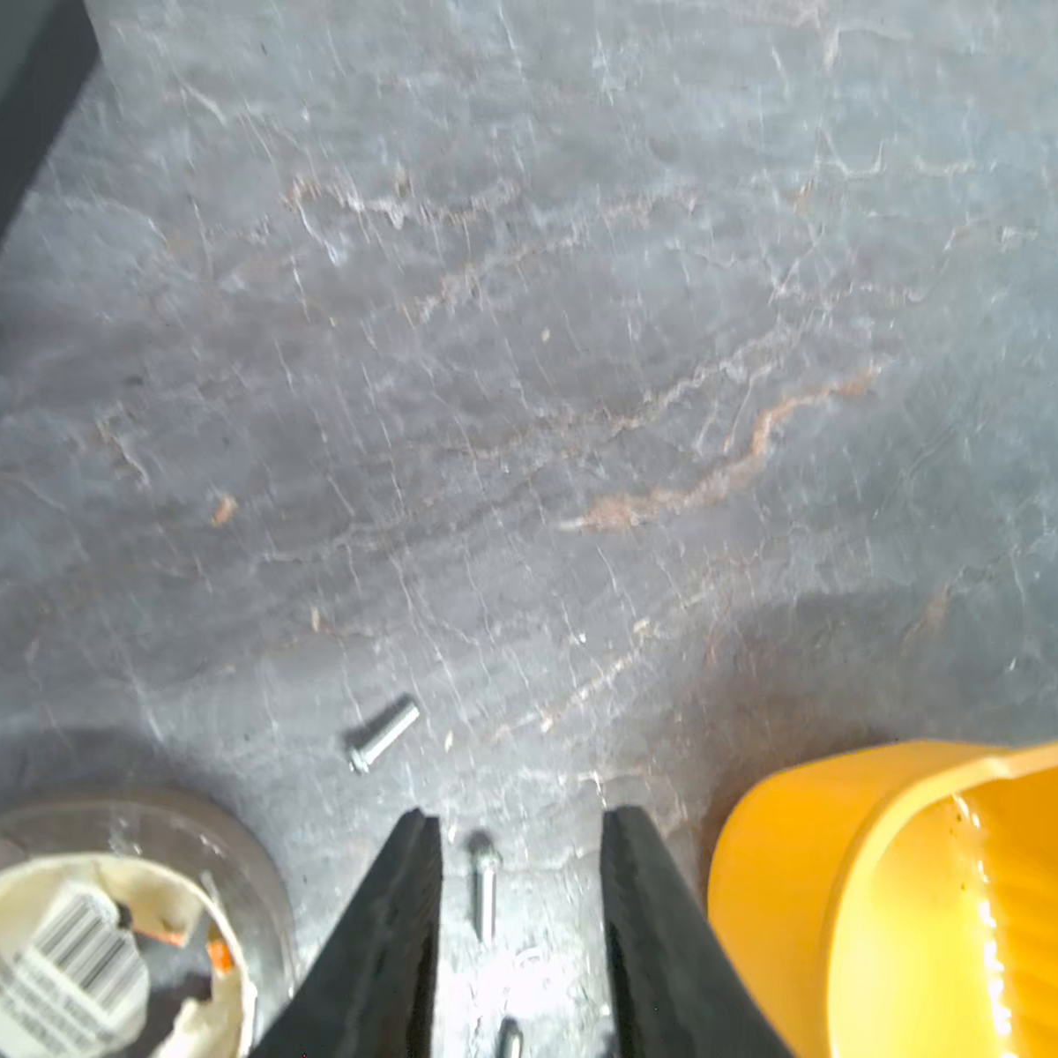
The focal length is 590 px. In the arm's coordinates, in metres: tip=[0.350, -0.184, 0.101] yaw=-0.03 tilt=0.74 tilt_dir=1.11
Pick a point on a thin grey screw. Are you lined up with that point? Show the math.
Thin grey screw: pixel (407, 714)
Going straight down, the gripper lands at: (403, 751)
Gap right in the picture ≈ 0.001 m
Gap up in the picture ≈ 0.010 m
Picture right, in the arm's axes = (cos(yaw), sin(yaw)) = (cos(-0.03), sin(-0.03)) = (1.000, -0.030)
Picture up, in the arm's axes = (-sin(yaw), cos(yaw)) = (0.030, 1.000)
Move = gap right · picture right + gap up · picture up = 0.001 · (1.000, -0.030) + 0.010 · (0.030, 1.000) = (0.001, 0.010) m
Target = tip + move = (0.350, -0.184) + (0.001, 0.010) = (0.351, -0.174) m
Distance to move = √(0.001² + 0.010²) = 0.010 m
Lined up (within 0.02 m)? 0.010 < 0.02, so yes
